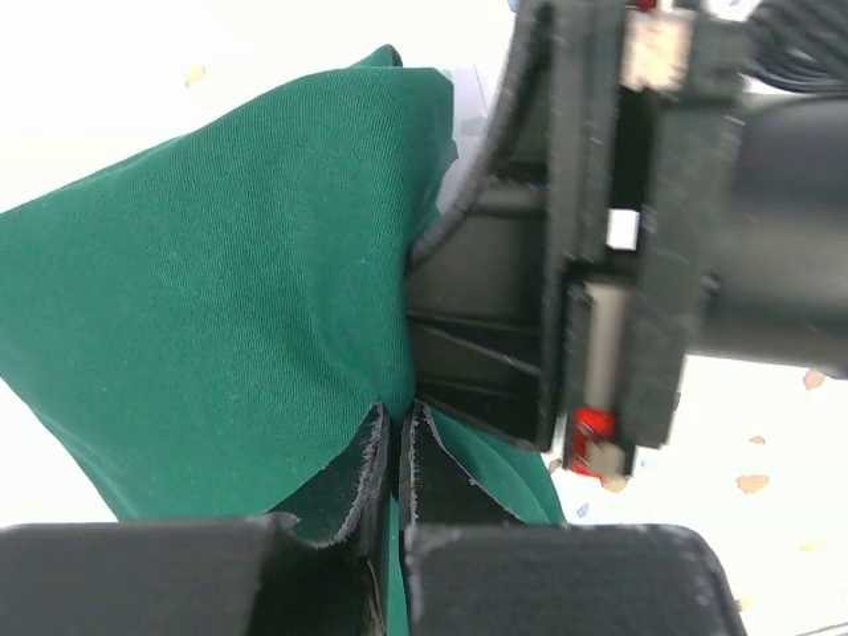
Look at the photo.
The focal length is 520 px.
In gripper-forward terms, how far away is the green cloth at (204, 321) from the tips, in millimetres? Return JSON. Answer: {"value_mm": 24}
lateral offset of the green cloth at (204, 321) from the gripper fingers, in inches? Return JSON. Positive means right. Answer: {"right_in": -2.4}
